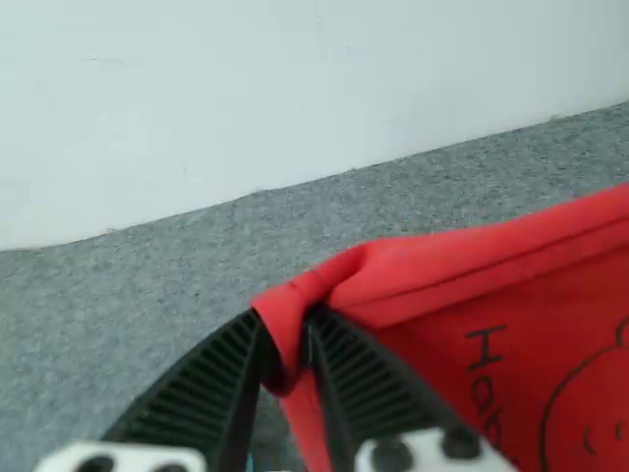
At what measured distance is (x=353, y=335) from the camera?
113mm

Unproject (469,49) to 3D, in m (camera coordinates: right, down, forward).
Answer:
(0.146, -0.176, 0.418)

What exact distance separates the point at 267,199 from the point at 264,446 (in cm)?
26.5

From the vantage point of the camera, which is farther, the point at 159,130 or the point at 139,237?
the point at 139,237

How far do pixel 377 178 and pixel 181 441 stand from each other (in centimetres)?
41.0

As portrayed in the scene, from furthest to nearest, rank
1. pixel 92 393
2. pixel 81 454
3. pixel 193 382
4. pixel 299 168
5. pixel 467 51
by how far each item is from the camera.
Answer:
1. pixel 299 168
2. pixel 467 51
3. pixel 92 393
4. pixel 193 382
5. pixel 81 454

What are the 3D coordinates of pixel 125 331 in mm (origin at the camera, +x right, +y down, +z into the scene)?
(-171, 86, 405)

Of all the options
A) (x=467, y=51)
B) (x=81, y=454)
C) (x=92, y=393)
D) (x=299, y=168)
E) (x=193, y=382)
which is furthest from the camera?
(x=299, y=168)

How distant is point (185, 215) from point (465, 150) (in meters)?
0.315

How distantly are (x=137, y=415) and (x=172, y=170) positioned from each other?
42.4 centimetres

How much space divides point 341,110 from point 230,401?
0.393 m

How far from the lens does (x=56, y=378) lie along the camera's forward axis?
38.4cm

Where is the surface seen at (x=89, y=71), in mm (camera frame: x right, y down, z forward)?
(-203, -151, 405)

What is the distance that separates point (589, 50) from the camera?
424 mm

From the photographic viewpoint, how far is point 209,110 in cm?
43.7

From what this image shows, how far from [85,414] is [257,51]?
1.112 feet

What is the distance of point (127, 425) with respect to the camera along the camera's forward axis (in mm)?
83

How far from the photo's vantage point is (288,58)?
0.410 metres

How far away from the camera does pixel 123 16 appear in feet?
1.236

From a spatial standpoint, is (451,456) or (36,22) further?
(36,22)

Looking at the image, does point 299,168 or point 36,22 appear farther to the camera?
point 299,168

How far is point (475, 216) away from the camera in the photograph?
397 mm

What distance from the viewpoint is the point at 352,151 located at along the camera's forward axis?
47.6cm
